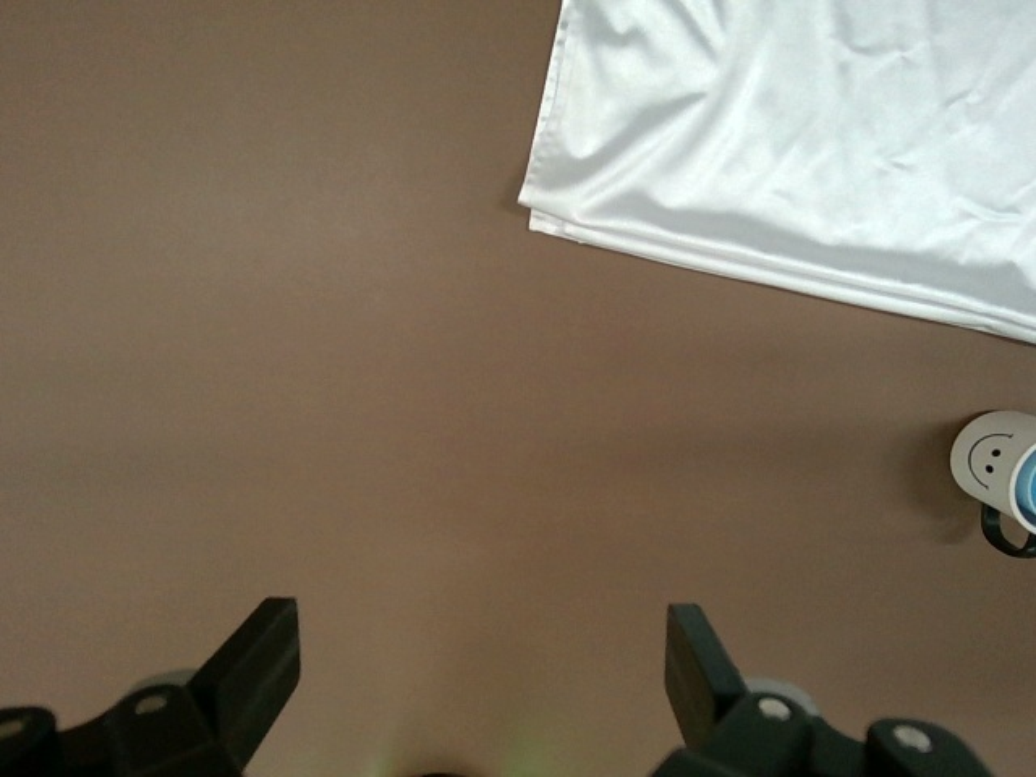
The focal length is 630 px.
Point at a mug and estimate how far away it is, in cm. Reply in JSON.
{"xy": [994, 449], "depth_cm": 53.5}
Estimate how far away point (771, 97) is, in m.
0.530
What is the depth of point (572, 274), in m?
0.564
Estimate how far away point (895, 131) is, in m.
0.533
